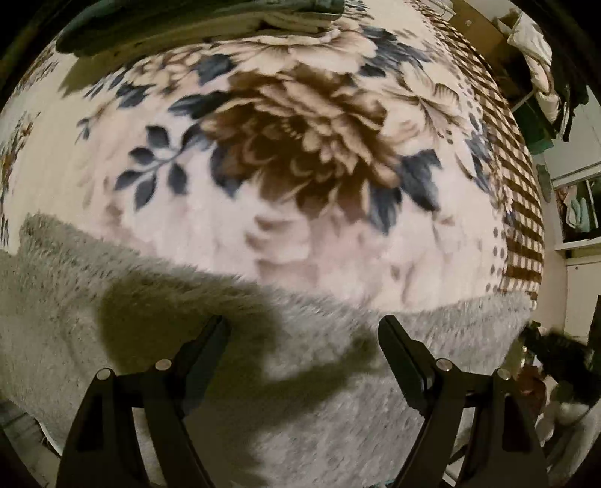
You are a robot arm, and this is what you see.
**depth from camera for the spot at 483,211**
About 172 mm.

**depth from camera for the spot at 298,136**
About 134 mm.

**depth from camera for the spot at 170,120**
About 117 mm.

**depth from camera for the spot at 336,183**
About 137 mm.

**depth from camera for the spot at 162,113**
About 116 mm.

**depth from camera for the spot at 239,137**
About 127 mm.

